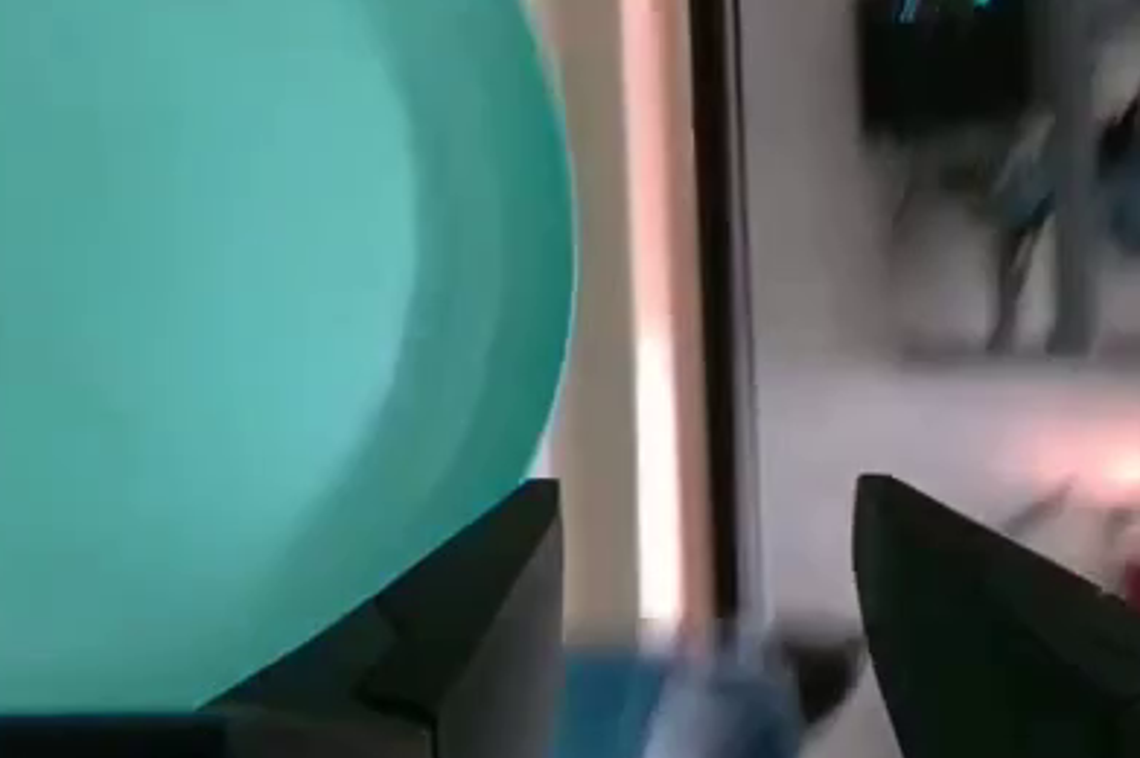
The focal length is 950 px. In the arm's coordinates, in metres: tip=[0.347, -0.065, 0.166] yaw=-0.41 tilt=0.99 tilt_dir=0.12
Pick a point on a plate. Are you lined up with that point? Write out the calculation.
Plate: pixel (129, 208)
Spot straight below the gripper: (81, 468)
Offset right in the picture ≈ 0.007 m
Offset up in the picture ≈ 0.061 m
Picture right, in the arm's axes = (cos(yaw), sin(yaw)) = (cos(-0.41), sin(-0.41)) = (0.917, -0.399)
Picture up, in the arm's axes = (-sin(yaw), cos(yaw)) = (0.399, 0.917)
Move = offset right × picture right + offset up × picture up = 0.007 × (0.917, -0.399) + 0.061 × (0.399, 0.917) = (0.031, 0.053) m
Goal = tip + move = (0.347, -0.065) + (0.031, 0.053) = (0.378, -0.012) m
Length of the move = √(0.031² + 0.053²) = 0.061 m
Lined up (within 0.02 m)? 0.061 ≥ 0.02, so no
